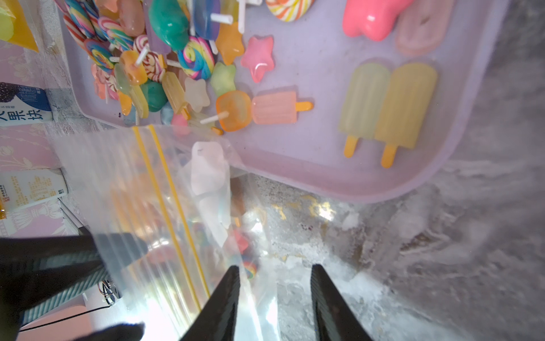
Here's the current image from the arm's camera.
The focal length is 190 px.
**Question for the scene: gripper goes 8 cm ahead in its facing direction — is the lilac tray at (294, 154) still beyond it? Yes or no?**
No

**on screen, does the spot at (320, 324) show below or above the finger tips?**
Below

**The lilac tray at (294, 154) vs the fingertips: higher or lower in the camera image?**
Higher

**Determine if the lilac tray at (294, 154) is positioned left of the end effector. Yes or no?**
No

